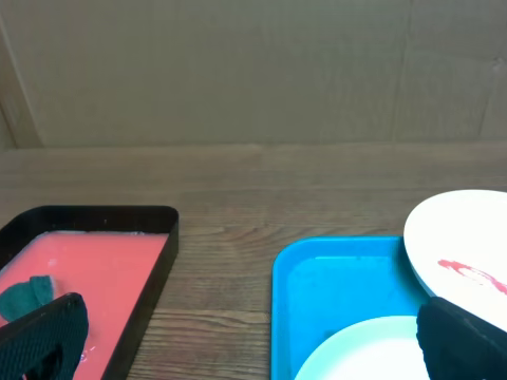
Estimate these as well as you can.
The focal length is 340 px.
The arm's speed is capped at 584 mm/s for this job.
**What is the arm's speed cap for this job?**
The arm's speed is capped at 584 mm/s.

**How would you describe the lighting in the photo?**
Bright and fairly even

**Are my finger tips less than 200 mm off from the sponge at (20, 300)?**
Nope.

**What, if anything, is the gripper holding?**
The gripper is not holding anything.

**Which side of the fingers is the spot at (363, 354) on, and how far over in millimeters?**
81 mm to the right.

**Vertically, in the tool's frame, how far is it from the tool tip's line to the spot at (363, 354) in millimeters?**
144 mm down.

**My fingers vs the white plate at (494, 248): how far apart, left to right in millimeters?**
234 mm to the right.

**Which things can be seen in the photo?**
Two trays, two plates, a small dark green item, a wooden surface, gripper fingers

